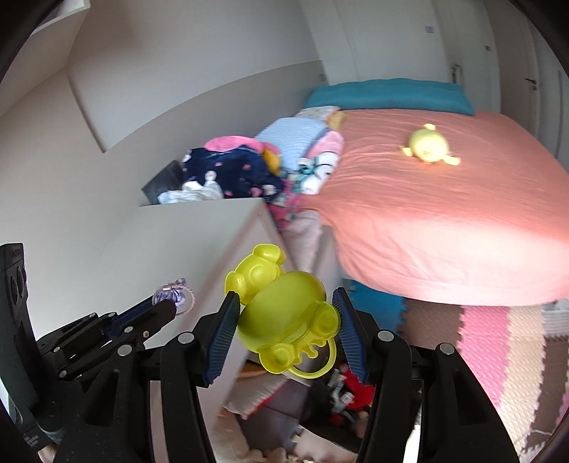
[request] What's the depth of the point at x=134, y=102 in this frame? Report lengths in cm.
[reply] 48.5 cm.
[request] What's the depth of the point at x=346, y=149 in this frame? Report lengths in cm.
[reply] Looks like 97.7 cm.
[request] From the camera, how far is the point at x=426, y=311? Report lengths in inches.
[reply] It's roughly 30.6 in from the lens.
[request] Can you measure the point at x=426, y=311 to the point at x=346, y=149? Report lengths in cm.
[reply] ~85.1 cm
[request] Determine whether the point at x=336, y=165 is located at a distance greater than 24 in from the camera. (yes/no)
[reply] yes
